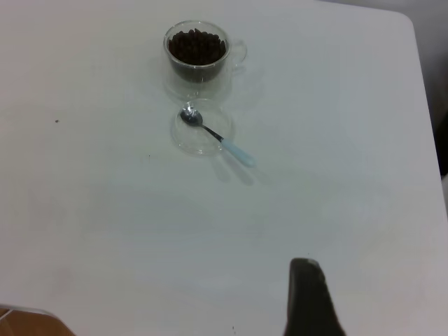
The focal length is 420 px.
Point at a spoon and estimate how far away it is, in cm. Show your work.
Location: (190, 115)
Edges: (182, 108), (250, 167)
Span in pixels = √((250 − 182)² + (167 − 108)²) = 90 px
True span ≈ 12.6 cm
Distance from the camera = focal length × true span / span in pixels = 420 × 12.6 / 90 = 58.8 cm
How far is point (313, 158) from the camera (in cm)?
55.7
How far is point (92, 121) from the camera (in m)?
0.57
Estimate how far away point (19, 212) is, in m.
0.49
